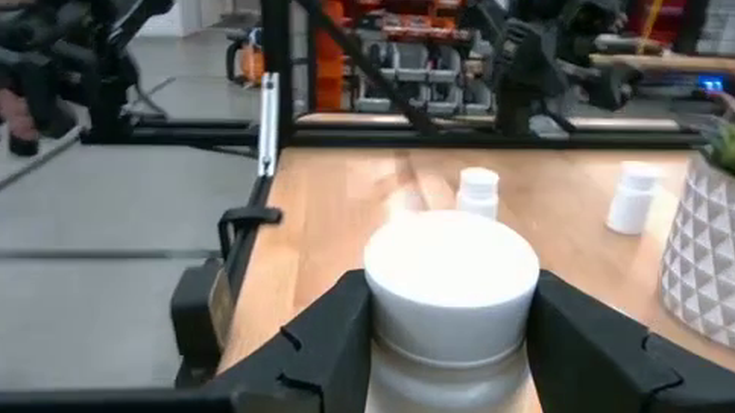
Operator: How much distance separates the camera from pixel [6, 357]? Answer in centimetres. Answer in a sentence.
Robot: The z-distance from the camera to pixel [6, 357] is 150.9 centimetres.
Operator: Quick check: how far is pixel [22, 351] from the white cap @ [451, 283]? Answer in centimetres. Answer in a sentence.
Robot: distance from pixel [22, 351] to the white cap @ [451, 283] is roughly 182.8 centimetres
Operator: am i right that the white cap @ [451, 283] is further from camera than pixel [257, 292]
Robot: nope
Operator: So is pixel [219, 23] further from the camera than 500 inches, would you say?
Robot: nope
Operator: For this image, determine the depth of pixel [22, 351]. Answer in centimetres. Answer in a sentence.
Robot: In camera coordinates, pixel [22, 351] has a depth of 152.9 centimetres.
